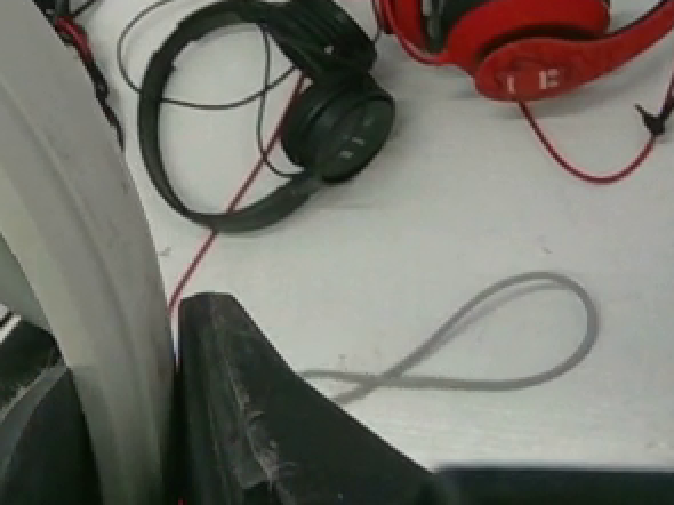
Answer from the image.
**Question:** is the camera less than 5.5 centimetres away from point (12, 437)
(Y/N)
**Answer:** N

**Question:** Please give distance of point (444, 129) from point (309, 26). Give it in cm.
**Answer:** 10.4 centimetres

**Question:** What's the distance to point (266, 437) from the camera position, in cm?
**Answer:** 8.7 centimetres

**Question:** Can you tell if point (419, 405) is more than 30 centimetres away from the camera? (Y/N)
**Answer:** Y

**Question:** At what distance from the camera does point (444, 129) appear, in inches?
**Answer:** 24.5 inches

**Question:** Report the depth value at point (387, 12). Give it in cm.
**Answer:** 57.5 centimetres

